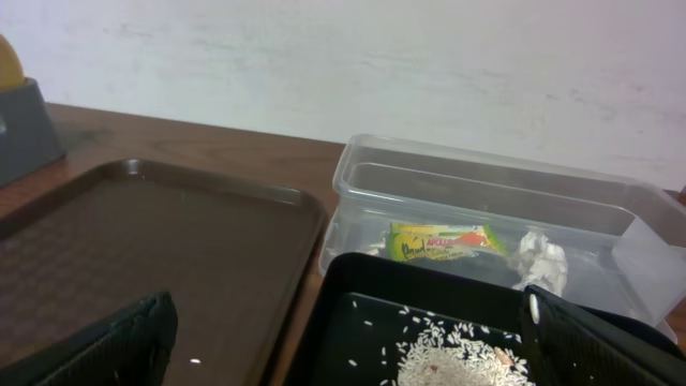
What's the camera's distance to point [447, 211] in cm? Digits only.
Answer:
31.2
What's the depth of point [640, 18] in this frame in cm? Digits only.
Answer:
48.6
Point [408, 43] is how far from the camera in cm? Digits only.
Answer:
53.1
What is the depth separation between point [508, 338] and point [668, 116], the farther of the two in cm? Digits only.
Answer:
24.9
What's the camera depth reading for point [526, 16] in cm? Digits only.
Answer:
49.8
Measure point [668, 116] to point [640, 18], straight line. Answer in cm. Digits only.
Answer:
16.8
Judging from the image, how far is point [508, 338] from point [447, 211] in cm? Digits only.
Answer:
11.9
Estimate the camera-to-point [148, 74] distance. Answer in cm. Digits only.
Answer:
59.3
